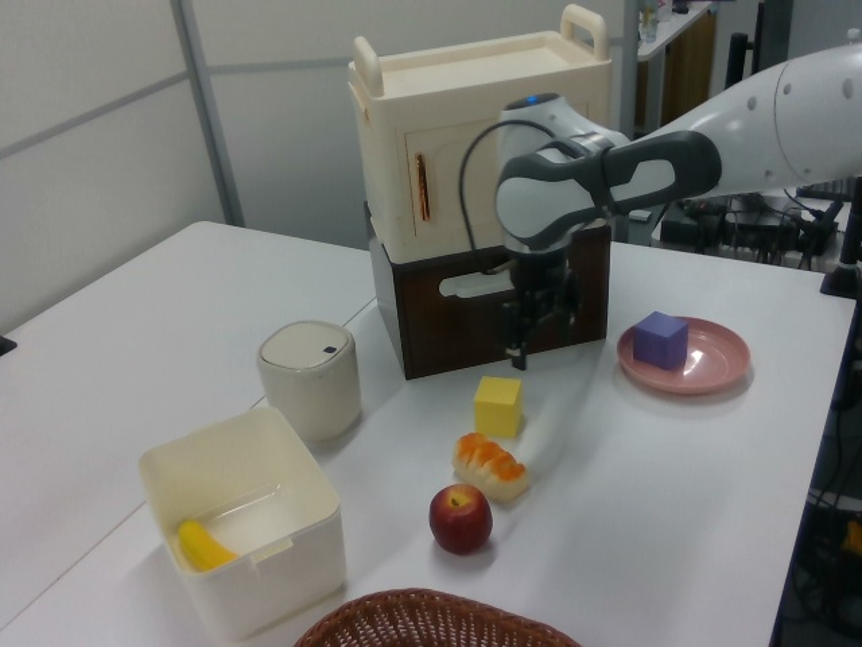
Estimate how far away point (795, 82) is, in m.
0.68
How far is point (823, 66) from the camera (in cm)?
66.2
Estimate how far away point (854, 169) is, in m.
0.68
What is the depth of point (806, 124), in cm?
66.7
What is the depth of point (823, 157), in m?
0.67
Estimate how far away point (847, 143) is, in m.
0.65
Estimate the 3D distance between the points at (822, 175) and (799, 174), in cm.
1.8
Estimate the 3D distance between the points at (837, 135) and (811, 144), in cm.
2.1
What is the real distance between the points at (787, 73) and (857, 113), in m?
0.08
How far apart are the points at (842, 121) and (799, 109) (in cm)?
3.6
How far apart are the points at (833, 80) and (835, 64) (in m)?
0.02
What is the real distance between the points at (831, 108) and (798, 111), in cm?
2.7
